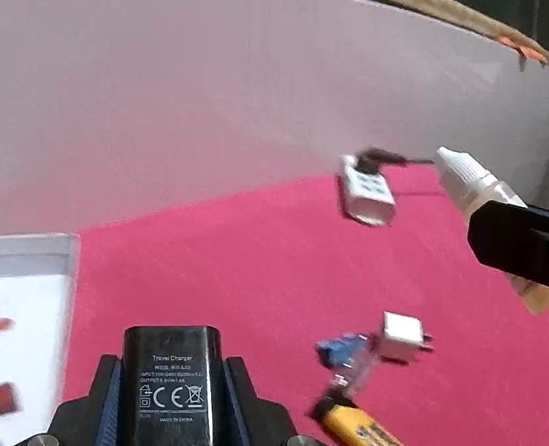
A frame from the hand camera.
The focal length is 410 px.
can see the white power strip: yes
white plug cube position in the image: (x=404, y=335)
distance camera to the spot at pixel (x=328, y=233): 43.4 cm
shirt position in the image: not in this picture
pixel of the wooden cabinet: not in this picture
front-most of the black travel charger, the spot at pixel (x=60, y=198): the black travel charger
